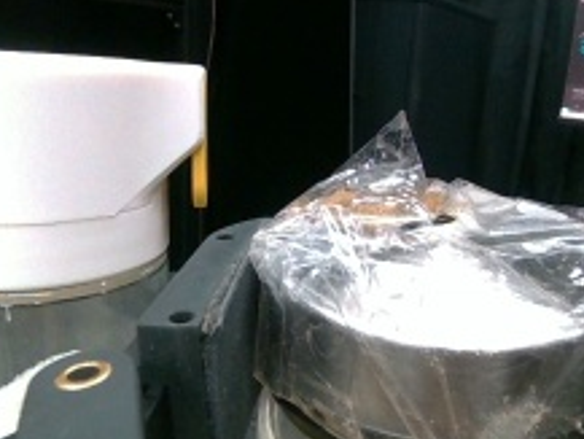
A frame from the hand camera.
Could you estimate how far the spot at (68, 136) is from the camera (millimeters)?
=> 129 mm
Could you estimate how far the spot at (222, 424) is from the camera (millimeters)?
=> 74 mm
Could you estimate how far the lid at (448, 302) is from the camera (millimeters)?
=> 60 mm
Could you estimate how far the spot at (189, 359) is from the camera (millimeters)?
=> 71 mm
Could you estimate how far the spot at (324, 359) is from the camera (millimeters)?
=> 62 mm
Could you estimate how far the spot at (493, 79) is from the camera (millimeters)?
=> 1917 mm
